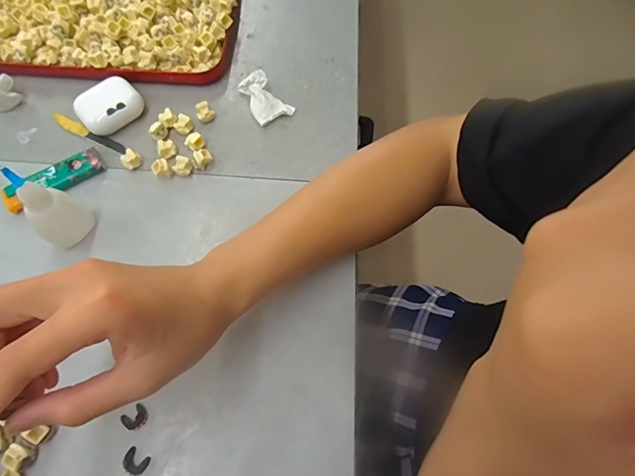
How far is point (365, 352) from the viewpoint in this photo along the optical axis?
18.60 inches

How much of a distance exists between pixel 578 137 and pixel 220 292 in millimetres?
222

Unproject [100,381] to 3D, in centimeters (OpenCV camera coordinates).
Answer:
(-10.2, 6.7, 17.8)

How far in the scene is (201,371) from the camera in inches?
10.68

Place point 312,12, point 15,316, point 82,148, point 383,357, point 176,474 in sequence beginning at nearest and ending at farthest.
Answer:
1. point 15,316
2. point 176,474
3. point 82,148
4. point 312,12
5. point 383,357

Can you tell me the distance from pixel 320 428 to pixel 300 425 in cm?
1.4

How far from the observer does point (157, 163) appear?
31.7cm

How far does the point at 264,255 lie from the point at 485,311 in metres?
0.380

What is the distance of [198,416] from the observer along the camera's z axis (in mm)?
262

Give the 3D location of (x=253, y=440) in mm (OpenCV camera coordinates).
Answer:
(-44, 136, 261)

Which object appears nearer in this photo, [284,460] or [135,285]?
[135,285]

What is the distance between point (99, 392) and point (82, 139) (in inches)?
9.66

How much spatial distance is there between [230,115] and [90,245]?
166mm

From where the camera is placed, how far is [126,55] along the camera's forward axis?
33.9cm

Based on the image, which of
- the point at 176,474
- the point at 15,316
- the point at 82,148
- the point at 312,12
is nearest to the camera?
the point at 15,316

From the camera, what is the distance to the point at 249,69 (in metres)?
0.382

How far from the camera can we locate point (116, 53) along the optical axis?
0.338 m

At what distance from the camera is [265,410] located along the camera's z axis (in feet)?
0.882

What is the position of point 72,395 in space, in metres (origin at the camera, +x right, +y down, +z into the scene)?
(-0.113, 0.073, 0.173)

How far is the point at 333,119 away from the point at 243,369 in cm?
23.0

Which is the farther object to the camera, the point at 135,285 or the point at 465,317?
the point at 465,317

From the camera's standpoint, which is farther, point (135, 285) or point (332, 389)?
point (332, 389)

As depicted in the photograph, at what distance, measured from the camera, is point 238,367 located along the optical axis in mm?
276
